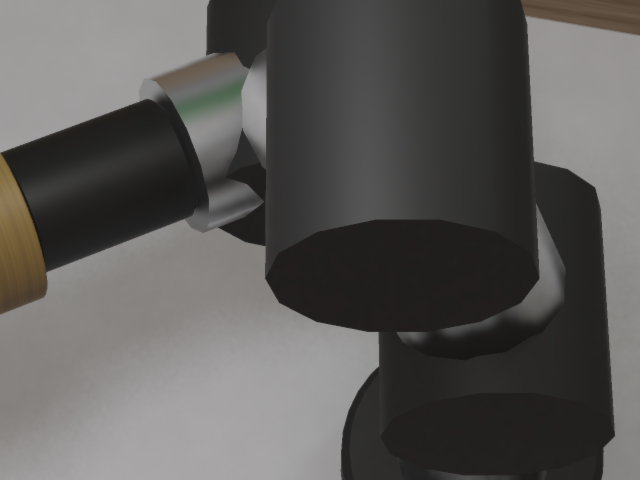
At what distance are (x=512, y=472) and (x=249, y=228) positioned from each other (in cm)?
17.2

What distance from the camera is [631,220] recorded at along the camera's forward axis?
1.23 m

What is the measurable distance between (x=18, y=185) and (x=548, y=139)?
1.128 feet

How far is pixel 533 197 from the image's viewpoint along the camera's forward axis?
841mm

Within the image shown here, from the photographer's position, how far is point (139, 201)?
1034mm

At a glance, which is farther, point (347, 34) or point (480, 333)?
point (480, 333)

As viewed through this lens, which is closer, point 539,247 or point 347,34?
point 347,34

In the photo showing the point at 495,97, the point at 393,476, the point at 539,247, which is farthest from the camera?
the point at 393,476

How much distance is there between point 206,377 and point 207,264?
6.3cm

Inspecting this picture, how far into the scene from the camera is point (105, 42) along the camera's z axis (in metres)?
1.28

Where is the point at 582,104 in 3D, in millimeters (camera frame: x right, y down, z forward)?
(141, -73, 1259)

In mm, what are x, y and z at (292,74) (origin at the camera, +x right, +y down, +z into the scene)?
(-10, -59, 839)

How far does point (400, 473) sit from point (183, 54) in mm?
279

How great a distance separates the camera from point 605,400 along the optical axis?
957 mm

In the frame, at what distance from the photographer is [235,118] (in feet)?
3.40

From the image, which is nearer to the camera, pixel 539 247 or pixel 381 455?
pixel 539 247

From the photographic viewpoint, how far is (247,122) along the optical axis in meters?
1.02

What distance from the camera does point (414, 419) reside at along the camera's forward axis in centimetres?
95.7

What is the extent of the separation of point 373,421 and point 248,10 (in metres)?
0.22

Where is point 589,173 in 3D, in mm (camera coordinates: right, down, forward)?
(142, -35, 1241)

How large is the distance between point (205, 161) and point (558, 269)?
0.17m

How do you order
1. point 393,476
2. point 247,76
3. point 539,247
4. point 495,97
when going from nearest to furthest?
point 495,97, point 539,247, point 247,76, point 393,476

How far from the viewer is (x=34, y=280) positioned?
40.07 inches
